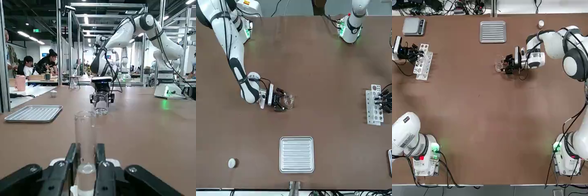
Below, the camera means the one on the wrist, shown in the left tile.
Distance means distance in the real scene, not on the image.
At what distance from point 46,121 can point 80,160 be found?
527mm

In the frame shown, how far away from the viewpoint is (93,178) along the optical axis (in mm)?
139

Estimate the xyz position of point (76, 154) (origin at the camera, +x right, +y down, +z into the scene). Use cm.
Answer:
(-1.8, 4.7, 13.2)

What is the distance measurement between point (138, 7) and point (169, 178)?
2754 mm

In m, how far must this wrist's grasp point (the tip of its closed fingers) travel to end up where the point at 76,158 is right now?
0.023

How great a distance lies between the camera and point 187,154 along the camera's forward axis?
415 mm

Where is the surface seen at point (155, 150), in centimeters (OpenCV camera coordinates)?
(15.9, 14.4, 43.3)

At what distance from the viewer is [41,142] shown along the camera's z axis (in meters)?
0.464

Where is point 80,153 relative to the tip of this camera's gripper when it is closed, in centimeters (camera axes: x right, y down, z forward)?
(-0.6, -0.4, -1.8)

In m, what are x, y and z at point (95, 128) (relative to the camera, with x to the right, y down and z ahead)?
(-0.002, 0.027, 0.139)

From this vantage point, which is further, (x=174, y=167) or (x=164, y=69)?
(x=164, y=69)

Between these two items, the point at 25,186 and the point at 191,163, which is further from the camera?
the point at 191,163

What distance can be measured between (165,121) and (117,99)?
1.628 ft

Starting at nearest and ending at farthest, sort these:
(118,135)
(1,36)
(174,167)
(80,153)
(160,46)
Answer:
(80,153)
(174,167)
(118,135)
(1,36)
(160,46)

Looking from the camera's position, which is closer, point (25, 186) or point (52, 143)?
point (25, 186)

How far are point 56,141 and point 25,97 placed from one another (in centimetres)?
84.8

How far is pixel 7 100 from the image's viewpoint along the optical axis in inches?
29.26

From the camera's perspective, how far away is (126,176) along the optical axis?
10.0cm

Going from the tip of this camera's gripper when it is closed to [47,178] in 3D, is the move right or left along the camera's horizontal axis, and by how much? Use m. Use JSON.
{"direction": "left", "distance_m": 0.019}

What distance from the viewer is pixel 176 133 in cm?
54.7

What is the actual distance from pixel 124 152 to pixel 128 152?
0.011m

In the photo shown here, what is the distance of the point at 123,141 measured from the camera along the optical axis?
486mm

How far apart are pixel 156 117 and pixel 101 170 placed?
2.265 feet

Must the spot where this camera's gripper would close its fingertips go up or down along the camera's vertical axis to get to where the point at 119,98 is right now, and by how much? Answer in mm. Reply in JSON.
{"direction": "up", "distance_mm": 48}

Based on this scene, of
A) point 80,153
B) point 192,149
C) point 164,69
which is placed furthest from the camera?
point 164,69

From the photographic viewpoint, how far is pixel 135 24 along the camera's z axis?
101.3 cm

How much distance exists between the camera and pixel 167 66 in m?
1.199
